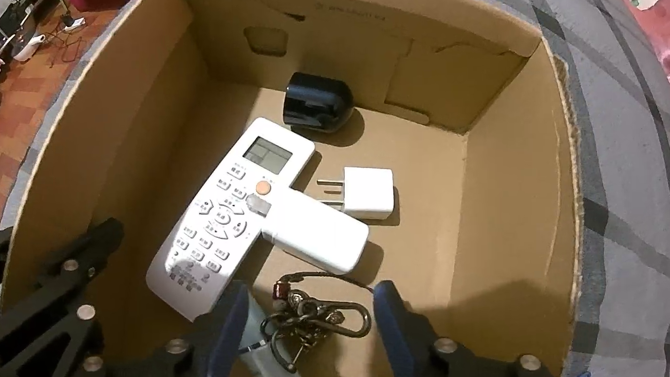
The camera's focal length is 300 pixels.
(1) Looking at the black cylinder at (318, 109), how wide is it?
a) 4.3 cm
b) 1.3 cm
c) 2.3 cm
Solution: a
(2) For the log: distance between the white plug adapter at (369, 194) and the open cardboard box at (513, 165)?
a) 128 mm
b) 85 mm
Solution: b
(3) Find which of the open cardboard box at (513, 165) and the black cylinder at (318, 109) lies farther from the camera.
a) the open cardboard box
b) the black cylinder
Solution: b
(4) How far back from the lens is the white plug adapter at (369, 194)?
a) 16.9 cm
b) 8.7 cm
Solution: a
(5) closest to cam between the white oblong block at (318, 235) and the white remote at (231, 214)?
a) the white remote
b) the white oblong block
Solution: b
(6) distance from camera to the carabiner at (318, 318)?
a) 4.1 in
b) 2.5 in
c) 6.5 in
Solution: c
